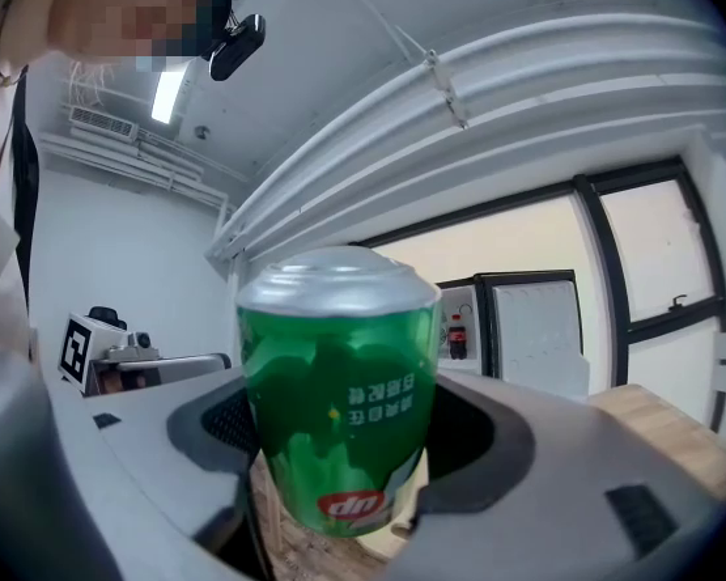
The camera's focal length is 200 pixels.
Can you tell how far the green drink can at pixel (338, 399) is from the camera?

Approximately 5.8 centimetres

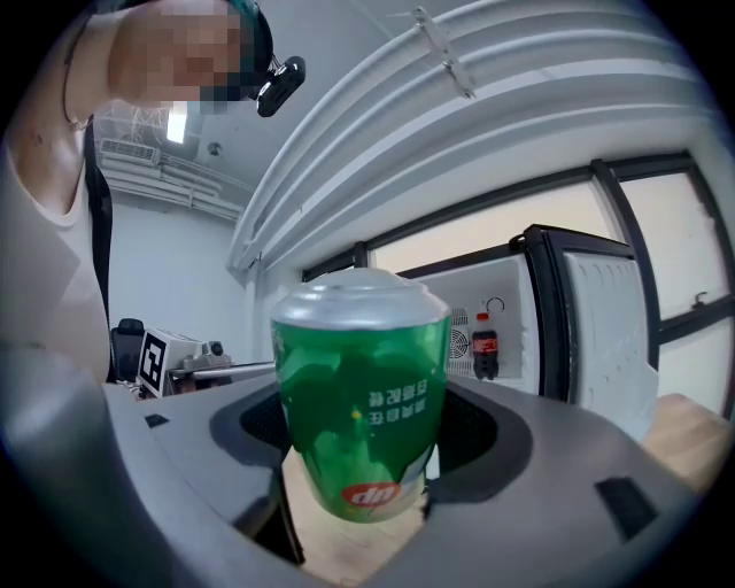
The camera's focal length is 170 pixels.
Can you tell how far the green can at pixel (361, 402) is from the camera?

Approximately 5.5 centimetres

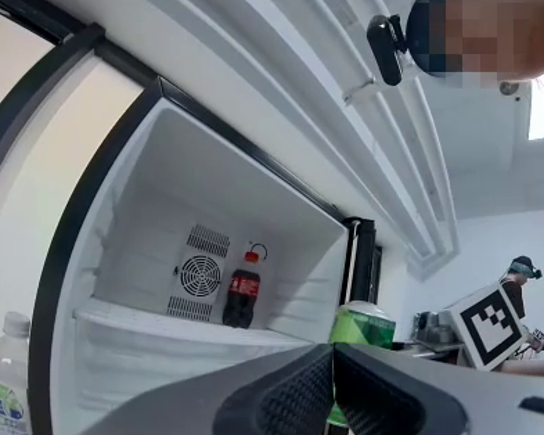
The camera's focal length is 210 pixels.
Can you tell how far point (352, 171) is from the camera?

Approximately 124.5 centimetres

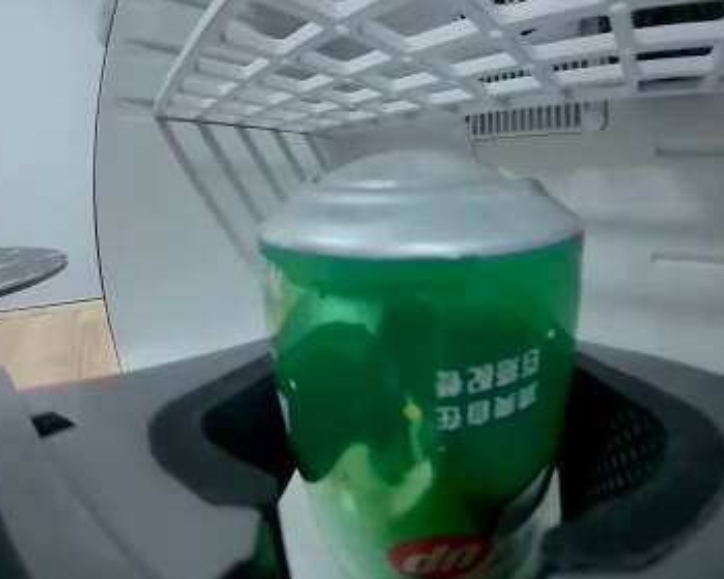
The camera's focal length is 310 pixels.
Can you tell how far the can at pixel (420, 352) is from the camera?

Approximately 5.8 centimetres

